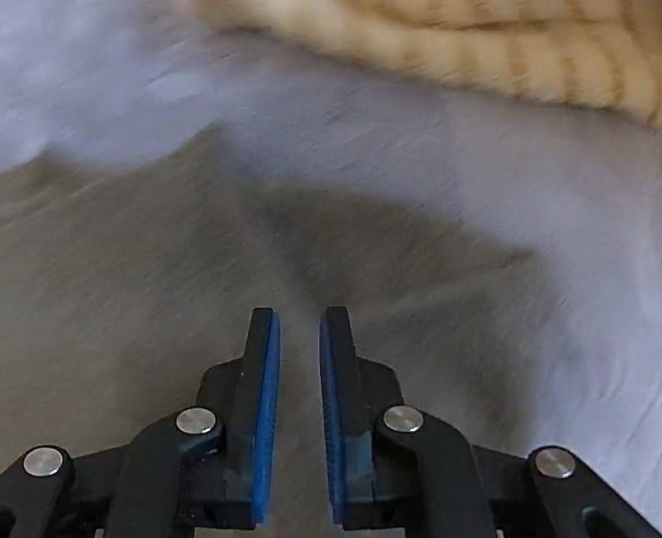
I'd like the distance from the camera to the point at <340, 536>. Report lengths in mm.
143 millimetres from the camera.

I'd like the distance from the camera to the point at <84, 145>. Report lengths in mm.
213 millimetres from the camera.

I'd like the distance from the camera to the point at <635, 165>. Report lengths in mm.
164 millimetres from the camera.

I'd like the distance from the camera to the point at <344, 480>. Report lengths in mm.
72 millimetres from the camera.

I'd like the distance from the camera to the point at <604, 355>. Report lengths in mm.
148 millimetres from the camera.

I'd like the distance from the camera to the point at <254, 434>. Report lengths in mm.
77 millimetres from the camera.

